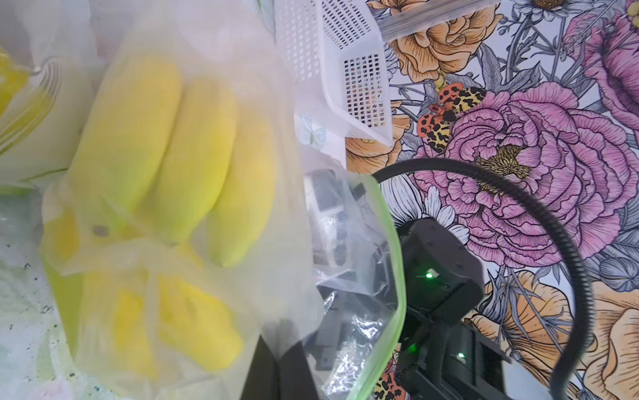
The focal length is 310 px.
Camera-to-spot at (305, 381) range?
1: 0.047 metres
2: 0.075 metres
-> 2
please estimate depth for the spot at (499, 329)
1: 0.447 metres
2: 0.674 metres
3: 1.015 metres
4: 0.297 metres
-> 2
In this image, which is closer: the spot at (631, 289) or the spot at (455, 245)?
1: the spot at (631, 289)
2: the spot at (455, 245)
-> 2
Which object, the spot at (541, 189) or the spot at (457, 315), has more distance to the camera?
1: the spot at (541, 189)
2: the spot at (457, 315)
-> 1
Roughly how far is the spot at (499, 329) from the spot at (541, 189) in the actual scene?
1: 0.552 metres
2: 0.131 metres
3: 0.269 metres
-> 3
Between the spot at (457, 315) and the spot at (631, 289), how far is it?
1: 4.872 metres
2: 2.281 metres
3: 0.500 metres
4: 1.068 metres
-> 3
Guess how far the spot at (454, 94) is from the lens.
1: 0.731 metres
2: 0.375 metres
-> 1
